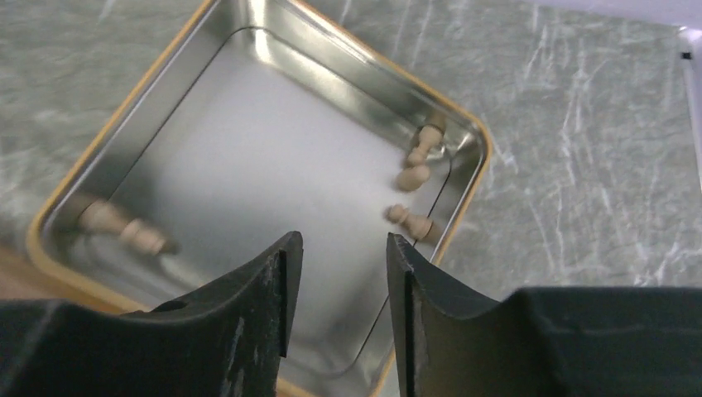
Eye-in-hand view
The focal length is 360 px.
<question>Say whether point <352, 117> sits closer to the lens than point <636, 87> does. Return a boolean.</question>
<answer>True</answer>
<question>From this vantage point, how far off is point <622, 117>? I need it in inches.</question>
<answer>12.6 inches.</answer>
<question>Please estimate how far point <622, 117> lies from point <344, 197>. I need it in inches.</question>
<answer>10.6 inches.</answer>
